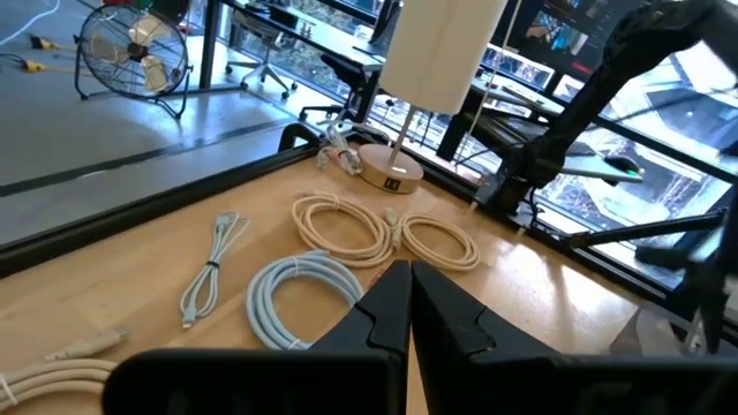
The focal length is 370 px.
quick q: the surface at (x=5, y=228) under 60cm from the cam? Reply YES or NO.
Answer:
NO
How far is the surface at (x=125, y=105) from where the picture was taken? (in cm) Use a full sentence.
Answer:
The surface at (x=125, y=105) appears at a camera distance of 238.1cm.
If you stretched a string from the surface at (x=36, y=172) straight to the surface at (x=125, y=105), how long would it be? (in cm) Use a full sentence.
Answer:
distance from the surface at (x=36, y=172) to the surface at (x=125, y=105) is roughly 93.5cm
